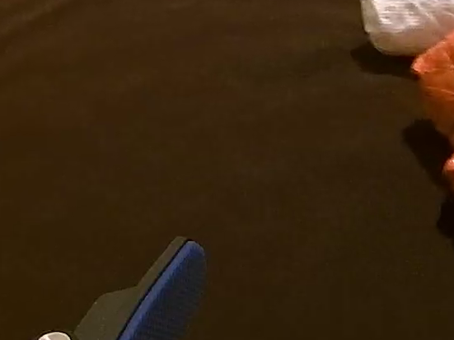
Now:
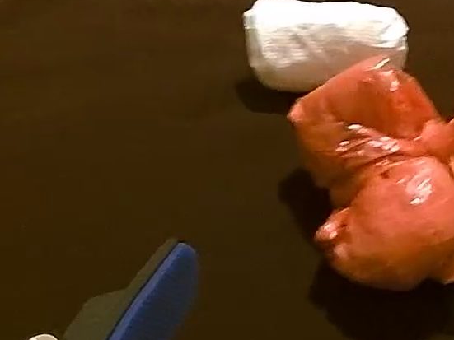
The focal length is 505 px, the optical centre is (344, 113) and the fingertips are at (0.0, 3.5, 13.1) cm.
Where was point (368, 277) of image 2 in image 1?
out of view
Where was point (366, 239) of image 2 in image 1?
out of view
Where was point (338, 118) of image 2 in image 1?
out of view
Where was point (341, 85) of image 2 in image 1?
out of view
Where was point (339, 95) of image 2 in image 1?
out of view
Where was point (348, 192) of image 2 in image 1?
out of view
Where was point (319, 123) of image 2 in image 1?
[443, 71]
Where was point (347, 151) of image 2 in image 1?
out of view
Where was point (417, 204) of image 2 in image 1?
out of view
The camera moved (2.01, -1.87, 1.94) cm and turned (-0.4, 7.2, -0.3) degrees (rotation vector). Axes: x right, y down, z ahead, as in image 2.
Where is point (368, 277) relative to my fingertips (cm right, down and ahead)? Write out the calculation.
In image 1: out of view, so can't triangulate
Depth ≈ 13.5 cm
Right of the camera ≈ 0.7 cm
Down from the camera ≈ 4.6 cm
From the fingertips = (right, down, depth) − fingertips = (0.7, 4.6, 13.5) − (0.0, 3.5, 13.1) = (0.7, 1.1, 0.4) cm
If I closed now, would that point be between the fingertips? maybe
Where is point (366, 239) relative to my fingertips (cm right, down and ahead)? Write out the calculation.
In image 1: out of view, so can't triangulate
Depth ≈ 13.6 cm
Right of the camera = (x − centre x) × depth / focal length = (366 − 344) × 13.6 / 505 = 0.6 cm
Down from the camera = (y − centre y) × depth / focal length = (239 − 113) × 13.6 / 505 = 3.4 cm
From the fingertips = (right, down, depth) − fingertips = (0.6, 3.4, 13.6) − (0.0, 3.5, 13.1) = (0.6, -0.1, 0.5) cm
If I closed now, would that point be between the fingertips? maybe
